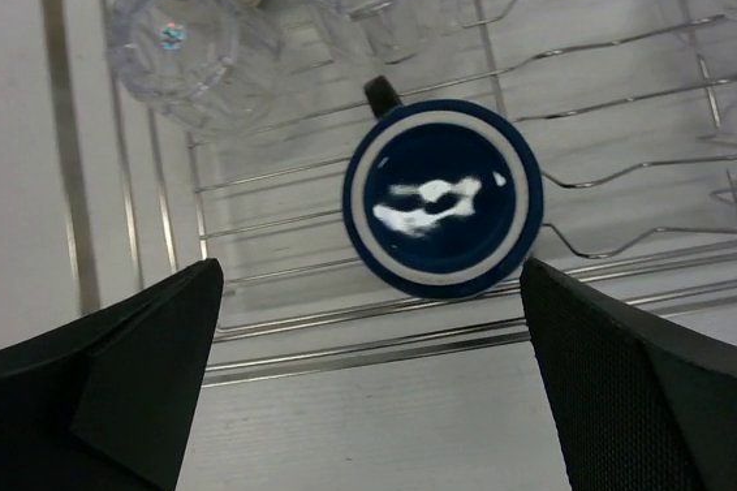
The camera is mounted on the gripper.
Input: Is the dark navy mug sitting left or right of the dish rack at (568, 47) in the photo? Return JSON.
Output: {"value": "left"}
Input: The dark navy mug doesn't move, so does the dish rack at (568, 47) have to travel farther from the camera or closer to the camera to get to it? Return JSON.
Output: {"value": "closer"}
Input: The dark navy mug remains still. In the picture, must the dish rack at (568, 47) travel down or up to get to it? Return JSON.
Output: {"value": "down"}
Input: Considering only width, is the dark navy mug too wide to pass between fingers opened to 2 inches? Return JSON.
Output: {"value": true}
